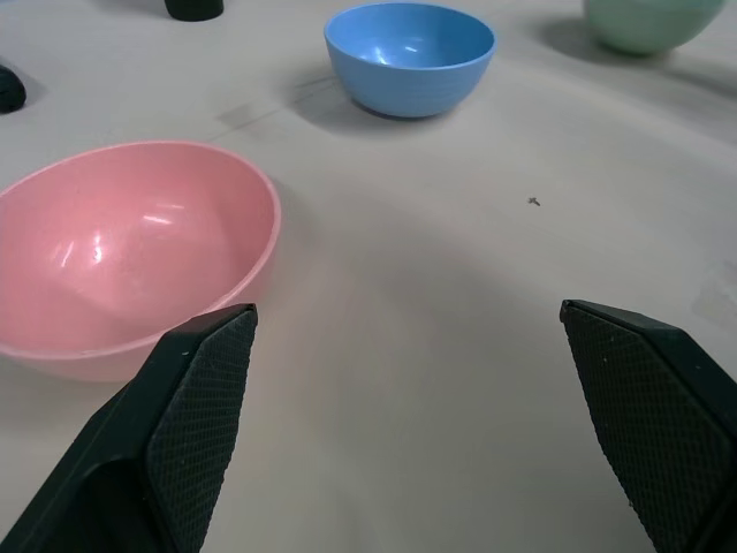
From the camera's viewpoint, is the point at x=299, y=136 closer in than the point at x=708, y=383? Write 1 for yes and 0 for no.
0
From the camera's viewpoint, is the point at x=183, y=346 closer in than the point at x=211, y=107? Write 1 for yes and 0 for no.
1
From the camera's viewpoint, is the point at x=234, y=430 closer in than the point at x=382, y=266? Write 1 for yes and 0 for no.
1
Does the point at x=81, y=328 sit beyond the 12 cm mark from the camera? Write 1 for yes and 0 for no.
1
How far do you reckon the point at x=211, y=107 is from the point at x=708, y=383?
39.0 cm
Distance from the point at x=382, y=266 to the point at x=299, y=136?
14.6 cm
